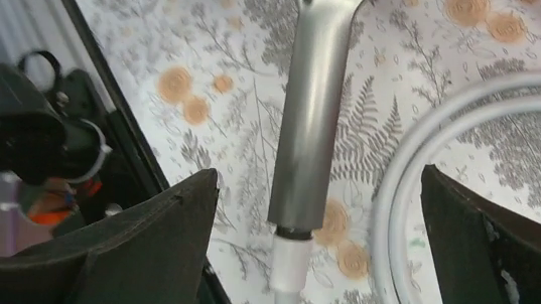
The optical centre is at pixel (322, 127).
Q1. From the spot where the gripper fingertips meet, where is the metal handle? I want three numbers in centimeters, along the camera axes x right, y down, z forward.
A1. (0.0, -6.2, 6.3)

